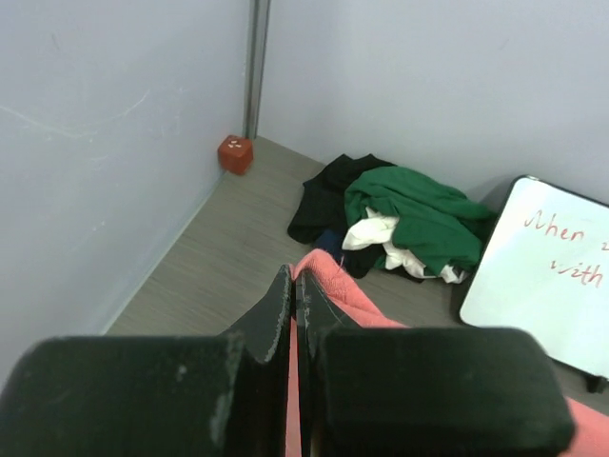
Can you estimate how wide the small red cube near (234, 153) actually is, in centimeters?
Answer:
About 8 centimeters
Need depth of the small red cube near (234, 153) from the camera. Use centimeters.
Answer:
About 77 centimeters
